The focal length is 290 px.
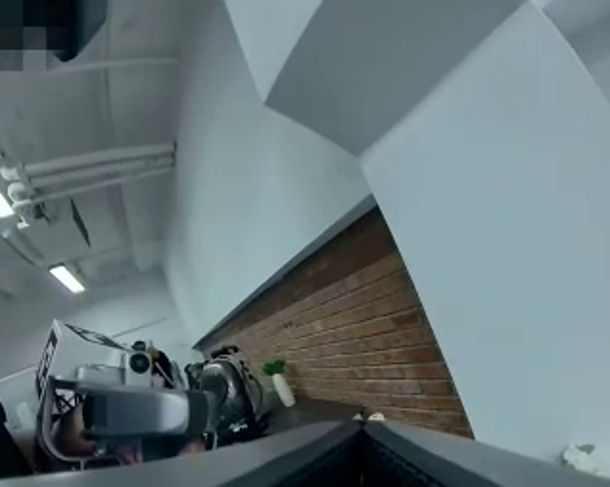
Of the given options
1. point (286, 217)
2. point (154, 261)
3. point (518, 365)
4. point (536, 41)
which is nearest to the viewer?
point (536, 41)

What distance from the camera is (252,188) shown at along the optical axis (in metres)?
0.989

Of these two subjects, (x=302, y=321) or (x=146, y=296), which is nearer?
(x=302, y=321)

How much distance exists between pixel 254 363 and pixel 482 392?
6.391 feet

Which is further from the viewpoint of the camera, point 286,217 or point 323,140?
point 286,217

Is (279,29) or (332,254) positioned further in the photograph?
(332,254)

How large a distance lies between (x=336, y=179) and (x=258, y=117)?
401mm

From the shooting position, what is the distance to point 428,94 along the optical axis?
36.2 cm

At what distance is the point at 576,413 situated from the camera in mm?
240

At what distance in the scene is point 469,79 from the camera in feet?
1.008

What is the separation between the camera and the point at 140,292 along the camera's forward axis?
4977mm

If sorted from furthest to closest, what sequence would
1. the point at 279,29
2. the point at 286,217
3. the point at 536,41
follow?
the point at 286,217 > the point at 279,29 > the point at 536,41

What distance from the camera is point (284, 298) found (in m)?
1.279

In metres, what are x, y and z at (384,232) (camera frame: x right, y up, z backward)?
(0.194, 0.029, -0.695)

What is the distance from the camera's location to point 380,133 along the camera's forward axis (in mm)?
449

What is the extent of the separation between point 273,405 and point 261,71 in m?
1.524

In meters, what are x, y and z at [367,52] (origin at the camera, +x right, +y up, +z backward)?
(0.071, 0.253, -0.347)

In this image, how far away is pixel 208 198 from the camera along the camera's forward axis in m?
1.471

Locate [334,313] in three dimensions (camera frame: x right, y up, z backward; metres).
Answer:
(0.099, -0.243, -0.983)

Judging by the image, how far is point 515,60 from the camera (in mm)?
253

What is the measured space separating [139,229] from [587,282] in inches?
157.64

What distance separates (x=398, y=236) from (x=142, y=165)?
204.4 cm

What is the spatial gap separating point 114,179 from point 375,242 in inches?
78.40
